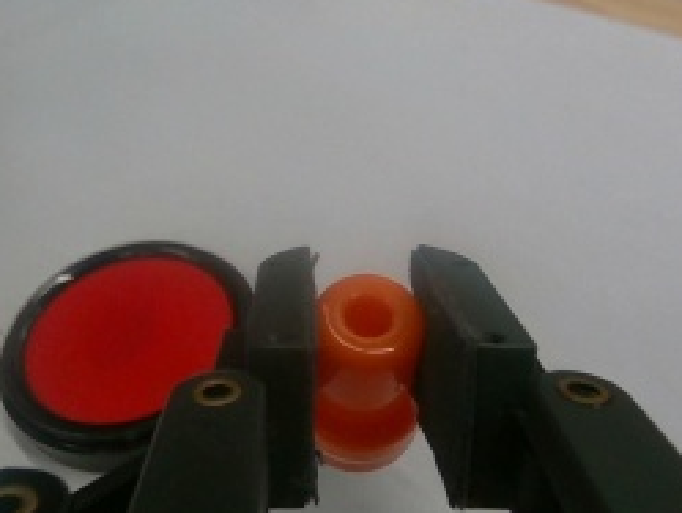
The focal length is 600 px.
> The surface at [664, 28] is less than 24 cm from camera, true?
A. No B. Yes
A
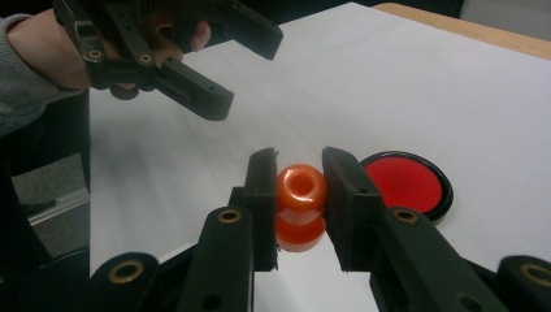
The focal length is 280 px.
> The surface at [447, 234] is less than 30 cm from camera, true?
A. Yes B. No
A
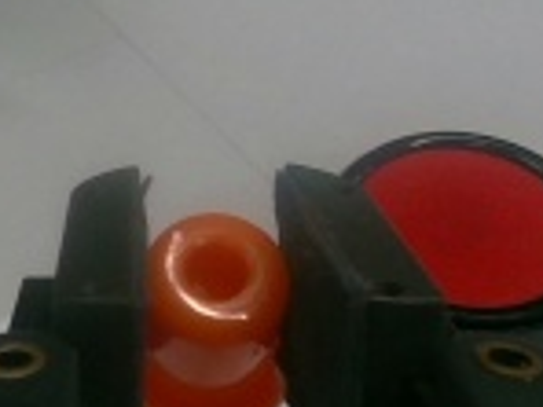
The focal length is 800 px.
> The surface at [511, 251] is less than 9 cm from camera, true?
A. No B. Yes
A
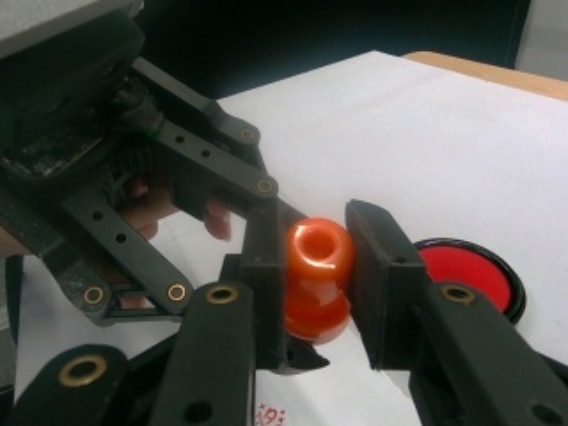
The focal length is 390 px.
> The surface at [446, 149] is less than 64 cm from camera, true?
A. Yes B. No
A
